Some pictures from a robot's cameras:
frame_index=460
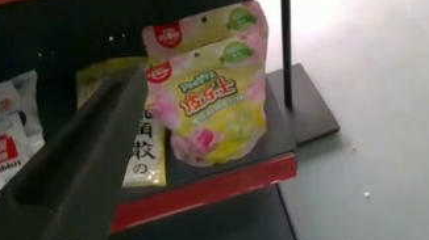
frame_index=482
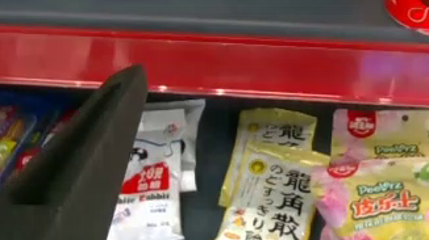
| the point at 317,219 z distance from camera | 25 in |
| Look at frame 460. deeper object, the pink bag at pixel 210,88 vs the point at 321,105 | The point at 321,105 |
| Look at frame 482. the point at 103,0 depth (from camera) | 12 in |
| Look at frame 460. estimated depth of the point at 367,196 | 47 in |
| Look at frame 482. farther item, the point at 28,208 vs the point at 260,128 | The point at 260,128 |
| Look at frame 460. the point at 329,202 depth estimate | 47 in |
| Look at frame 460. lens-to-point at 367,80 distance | 56 in |
